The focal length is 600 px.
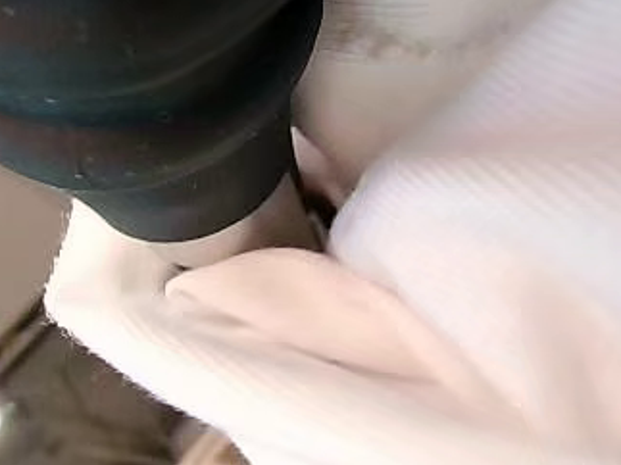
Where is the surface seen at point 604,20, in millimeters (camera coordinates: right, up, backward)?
(32, 23, -63)

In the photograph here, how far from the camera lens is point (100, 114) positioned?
69mm

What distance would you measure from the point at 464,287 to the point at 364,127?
28 millimetres

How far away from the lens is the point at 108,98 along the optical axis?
0.067 meters

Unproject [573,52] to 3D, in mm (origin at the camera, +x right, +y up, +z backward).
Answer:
(30, 20, -65)

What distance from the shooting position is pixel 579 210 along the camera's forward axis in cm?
6.7

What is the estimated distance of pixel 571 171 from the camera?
6.7 cm

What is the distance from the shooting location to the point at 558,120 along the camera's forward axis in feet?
0.224

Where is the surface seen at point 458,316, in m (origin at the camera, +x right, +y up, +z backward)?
(0.018, -0.010, -0.072)

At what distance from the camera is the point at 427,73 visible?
74mm

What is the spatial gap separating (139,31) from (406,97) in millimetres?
32

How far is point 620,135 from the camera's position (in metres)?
0.066

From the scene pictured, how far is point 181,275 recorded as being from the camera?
8.6cm

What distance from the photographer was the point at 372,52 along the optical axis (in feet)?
0.243

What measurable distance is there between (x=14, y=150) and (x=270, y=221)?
33 millimetres

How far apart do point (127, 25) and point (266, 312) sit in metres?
0.039
